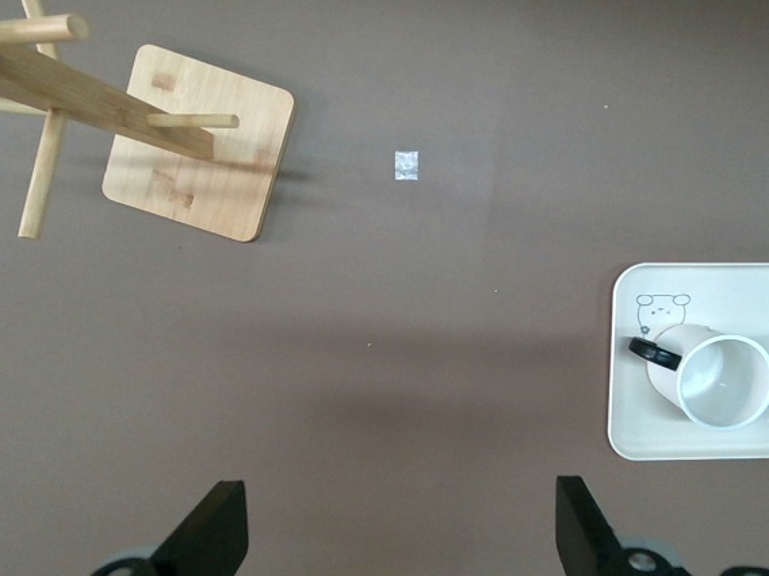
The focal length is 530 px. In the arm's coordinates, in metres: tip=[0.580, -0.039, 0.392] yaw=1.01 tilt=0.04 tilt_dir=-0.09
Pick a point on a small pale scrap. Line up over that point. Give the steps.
Small pale scrap: pixel (404, 158)
Where the gripper would land: (420, 303)
Offset right in the picture ≈ -0.014 m
Offset up in the picture ≈ 0.152 m
Picture right, in the arm's axes = (cos(yaw), sin(yaw)) = (cos(1.01), sin(1.01)) = (0.532, 0.847)
Picture up, in the arm's axes = (-sin(yaw), cos(yaw)) = (-0.847, 0.532)
Move = offset right * picture right + offset up * picture up = -0.014 * (0.532, 0.847) + 0.152 * (-0.847, 0.532) = (-0.136, 0.069) m
Target = tip + move = (0.580, -0.039) + (-0.136, 0.069) = (0.444, 0.030) m
Length of the move = sqrt((-0.136)^2 + 0.069^2) = 0.153 m
Lined up already (within 0.02 m)? 0.153 >= 0.02, so no
